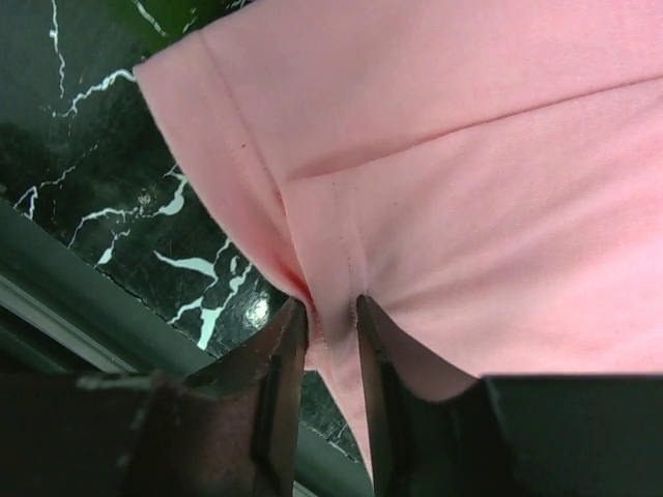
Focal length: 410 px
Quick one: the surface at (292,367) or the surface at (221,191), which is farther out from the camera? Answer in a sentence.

The surface at (221,191) is farther.

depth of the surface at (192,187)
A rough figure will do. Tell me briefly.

Close to 0.14 metres.

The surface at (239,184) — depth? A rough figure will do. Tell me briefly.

About 0.14 metres.

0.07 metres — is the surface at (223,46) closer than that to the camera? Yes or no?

No

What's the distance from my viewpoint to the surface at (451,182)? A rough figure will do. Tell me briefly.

Roughly 0.14 metres.

